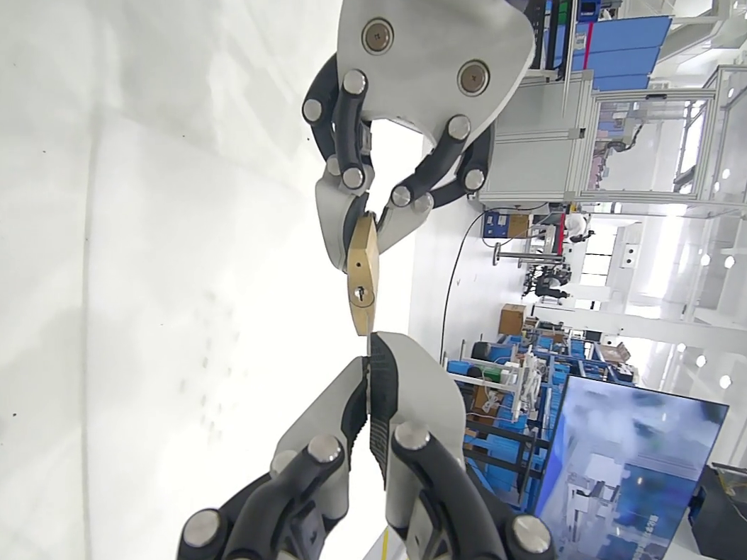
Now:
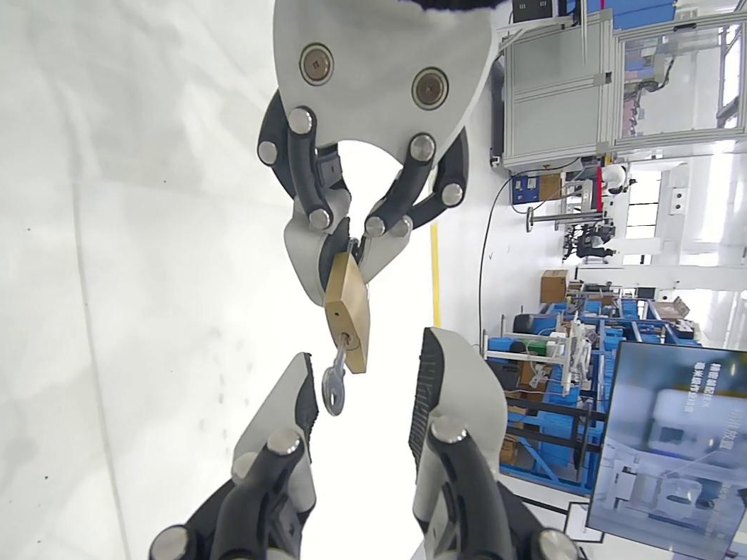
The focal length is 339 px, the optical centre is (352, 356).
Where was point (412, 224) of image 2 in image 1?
[433, 202]
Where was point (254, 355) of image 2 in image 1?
[243, 326]
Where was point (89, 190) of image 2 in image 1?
[110, 127]
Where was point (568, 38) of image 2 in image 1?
[551, 91]
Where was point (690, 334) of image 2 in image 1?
[629, 377]
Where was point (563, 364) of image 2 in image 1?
[514, 392]
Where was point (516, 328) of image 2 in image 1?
[474, 354]
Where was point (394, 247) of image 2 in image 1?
[412, 222]
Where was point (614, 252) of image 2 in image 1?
[568, 295]
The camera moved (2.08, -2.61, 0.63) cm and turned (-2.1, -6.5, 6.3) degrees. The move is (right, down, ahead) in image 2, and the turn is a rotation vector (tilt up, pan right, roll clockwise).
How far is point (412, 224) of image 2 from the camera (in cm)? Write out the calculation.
Match in image 1: (433, 202)
Lens distortion: small
With the camera's turn undone = (433, 202) rotated by (2.1, 6.5, -6.3) degrees = (458, 171)
Disparity in y = 171 - 224 = -53 px
Pixels from centre = 171 - 356 = -185 px
Depth = (focal length · move down - pixels from centre · move ahead) / disparity = (339 · (-2.61) - (-185) · 0.63) / (-53) = (-884.79 - (-116.55)) / (-53) = -768.24 / (-53) = 14.5 cm
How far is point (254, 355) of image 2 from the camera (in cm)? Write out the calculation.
Match in image 1: (243, 326)
Lens distortion: small
With the camera's turn undone = (243, 326) rotated by (2.1, 6.5, -6.3) degrees = (281, 324)
Disparity in y = 324 - 355 = -31 px
Pixels from centre = 324 - 356 = -32 px
Depth = (focal length · move down - pixels from centre · move ahead) / disparity = (339 · (-2.61) - (-32) · 0.63) / (-31) = (-884.79 - (-20.16)) / (-31) = -864.63 / (-31) = 27.9 cm
